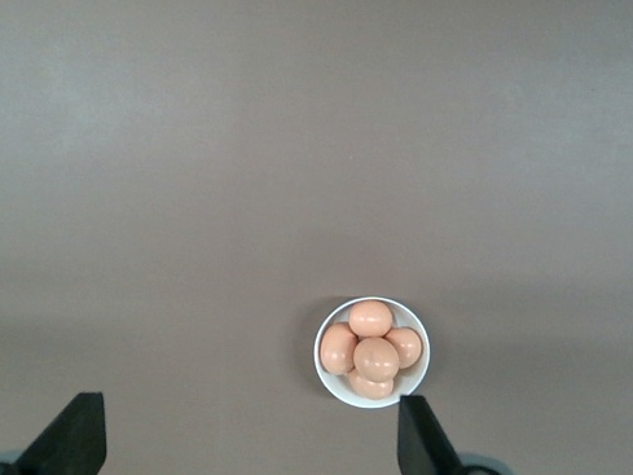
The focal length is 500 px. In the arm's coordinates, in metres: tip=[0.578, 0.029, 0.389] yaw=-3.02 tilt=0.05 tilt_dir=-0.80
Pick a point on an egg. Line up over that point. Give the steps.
Egg: at (339, 341)
Going straight down, the gripper lands at: (287, 251)
Error right in the picture ≈ 0.054 m
Error up in the picture ≈ -0.088 m
Picture right, in the arm's axes = (cos(yaw), sin(yaw)) = (cos(-3.02), sin(-3.02)) = (-0.993, -0.121)
Picture up, in the arm's axes = (-sin(yaw), cos(yaw)) = (0.121, -0.993)
Move = error right × picture right + error up × picture up = 0.054 × (-0.993, -0.121) + (-0.088) × (0.121, -0.993) = (-0.064, 0.081) m
New position = tip + move = (0.578, 0.029) + (-0.064, 0.081) = (0.514, 0.110) m
Length of the move = √((-0.064)² + 0.081²) = 0.103 m
Lined up before the move (within 0.02 m)? 0.103 ≥ 0.02, so no
